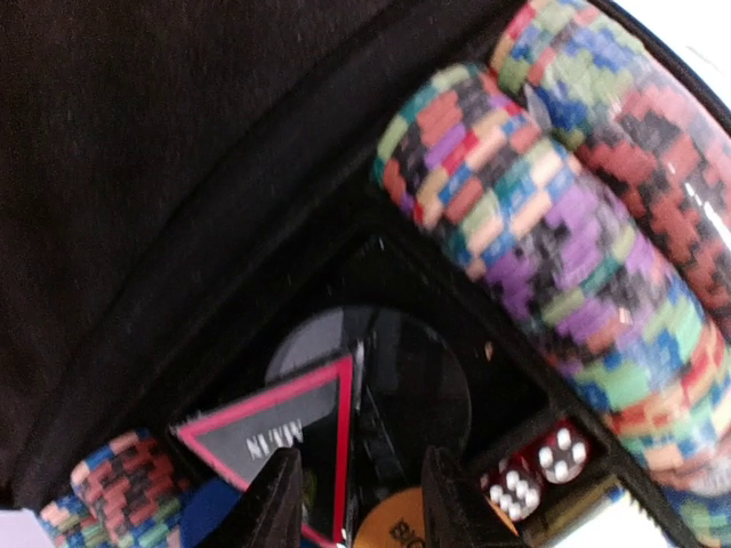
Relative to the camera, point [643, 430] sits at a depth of three inches.
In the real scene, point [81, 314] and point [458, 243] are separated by four inches, point to point.
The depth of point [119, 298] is four inches.
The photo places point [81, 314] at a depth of four inches.
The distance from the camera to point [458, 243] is three inches.
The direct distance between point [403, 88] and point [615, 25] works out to two inches.
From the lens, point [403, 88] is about three inches away.
